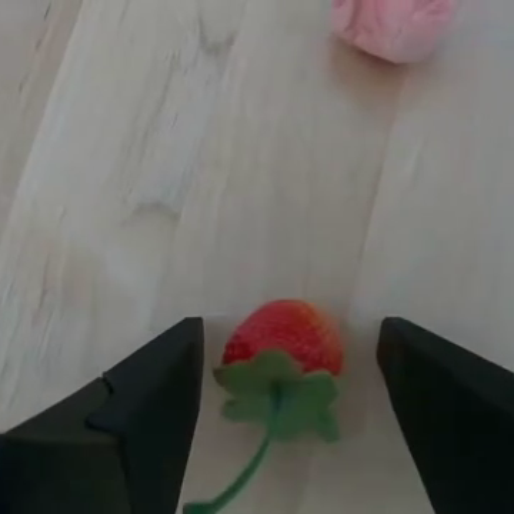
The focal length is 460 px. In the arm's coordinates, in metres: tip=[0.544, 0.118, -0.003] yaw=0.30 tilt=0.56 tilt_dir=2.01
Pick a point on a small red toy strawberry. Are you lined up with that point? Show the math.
Small red toy strawberry: pixel (283, 340)
Where the gripper would land: (297, 342)
Offset right in the image: about -0.003 m
Offset up in the image: about 0.000 m
Image right, in the arm's axes = (cos(yaw), sin(yaw)) = (cos(0.30), sin(0.30)) = (0.955, 0.296)
Image up, in the arm's axes = (-sin(yaw), cos(yaw)) = (-0.296, 0.955)
Move = offset right * image right + offset up * image up = -0.003 * (0.955, 0.296) + 0.000 * (-0.296, 0.955) = (-0.003, -0.001) m
New position = tip + move = (0.544, 0.118) + (-0.003, -0.001) = (0.541, 0.117) m
Length of the move = sqrt((-0.003)^2 + (-0.001)^2) = 0.003 m
Lined up (within 0.02 m)? 0.003 < 0.02, so yes
